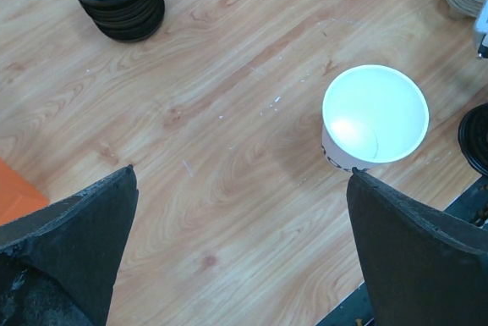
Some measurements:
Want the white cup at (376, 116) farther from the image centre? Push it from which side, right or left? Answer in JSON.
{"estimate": "left"}
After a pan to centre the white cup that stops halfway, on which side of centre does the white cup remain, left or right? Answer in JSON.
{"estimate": "right"}
